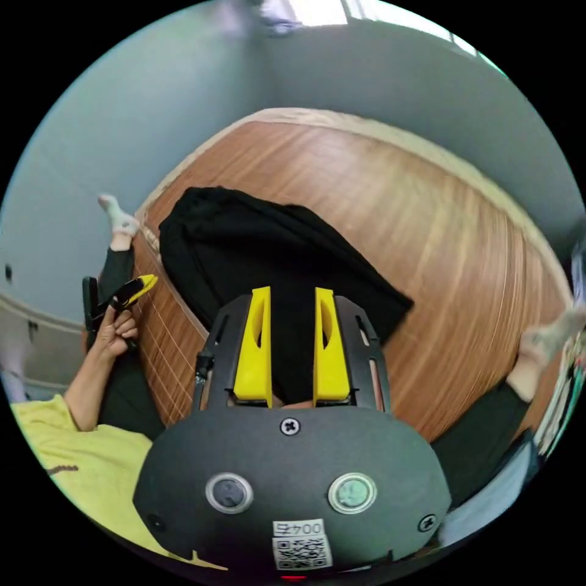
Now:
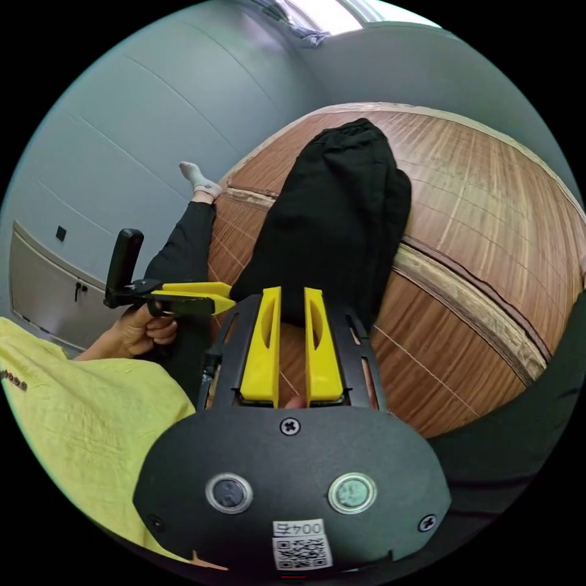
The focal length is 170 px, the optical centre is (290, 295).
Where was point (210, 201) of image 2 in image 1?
[128, 245]
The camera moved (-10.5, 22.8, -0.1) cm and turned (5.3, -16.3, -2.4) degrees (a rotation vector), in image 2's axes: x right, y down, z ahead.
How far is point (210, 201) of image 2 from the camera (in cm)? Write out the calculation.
Same point in image 1: (128, 245)
Lens distortion: too large to triangulate
Depth ≈ 59.7 cm
